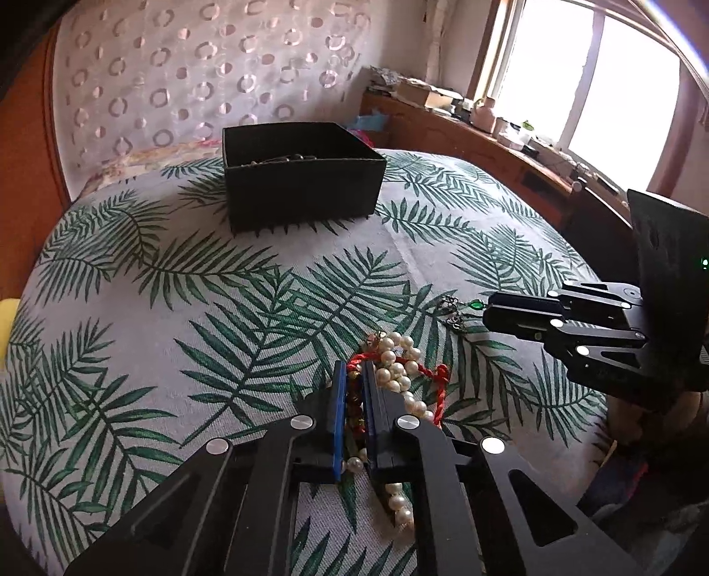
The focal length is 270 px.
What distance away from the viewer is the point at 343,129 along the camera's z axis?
248 mm

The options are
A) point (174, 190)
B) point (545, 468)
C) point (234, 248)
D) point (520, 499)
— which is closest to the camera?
point (520, 499)

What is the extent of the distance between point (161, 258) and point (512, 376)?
262mm

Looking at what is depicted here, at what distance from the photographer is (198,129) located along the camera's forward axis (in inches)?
55.79

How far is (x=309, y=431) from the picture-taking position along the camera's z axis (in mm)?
74

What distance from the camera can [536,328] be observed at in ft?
0.447

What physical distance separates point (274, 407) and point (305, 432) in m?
0.053

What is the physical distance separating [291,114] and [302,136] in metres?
1.921

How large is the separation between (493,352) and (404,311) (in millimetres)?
67

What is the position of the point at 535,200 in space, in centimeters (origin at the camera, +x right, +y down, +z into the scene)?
(85.9, -48.2, 102.0)

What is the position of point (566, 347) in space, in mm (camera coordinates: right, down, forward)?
(114, 25, 112)

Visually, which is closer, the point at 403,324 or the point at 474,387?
the point at 474,387

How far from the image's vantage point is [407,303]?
0.178 m

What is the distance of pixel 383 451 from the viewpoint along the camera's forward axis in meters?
0.069

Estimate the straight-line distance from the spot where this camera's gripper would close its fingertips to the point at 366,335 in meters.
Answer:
0.031

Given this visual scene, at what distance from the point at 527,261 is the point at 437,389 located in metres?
0.202

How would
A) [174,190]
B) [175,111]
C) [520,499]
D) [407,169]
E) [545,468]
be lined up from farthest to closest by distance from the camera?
[175,111], [407,169], [174,190], [545,468], [520,499]

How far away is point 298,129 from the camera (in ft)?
0.827

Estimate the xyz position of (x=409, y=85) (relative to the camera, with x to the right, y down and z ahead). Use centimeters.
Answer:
(38.1, -147.7, 140.0)

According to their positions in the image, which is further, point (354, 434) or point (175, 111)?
point (175, 111)

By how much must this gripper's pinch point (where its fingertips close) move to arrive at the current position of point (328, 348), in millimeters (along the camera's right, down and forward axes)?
(-14, -9, 16)

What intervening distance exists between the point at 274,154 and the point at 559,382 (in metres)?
0.343

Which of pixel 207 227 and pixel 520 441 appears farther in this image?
pixel 207 227

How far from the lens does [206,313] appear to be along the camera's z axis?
5.72 inches

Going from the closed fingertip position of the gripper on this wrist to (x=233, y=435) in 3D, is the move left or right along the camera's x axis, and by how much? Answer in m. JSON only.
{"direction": "left", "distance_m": 0.055}

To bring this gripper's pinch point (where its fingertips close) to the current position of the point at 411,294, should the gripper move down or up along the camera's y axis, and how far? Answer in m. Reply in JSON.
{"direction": "up", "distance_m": 0.039}

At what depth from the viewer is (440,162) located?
402 mm
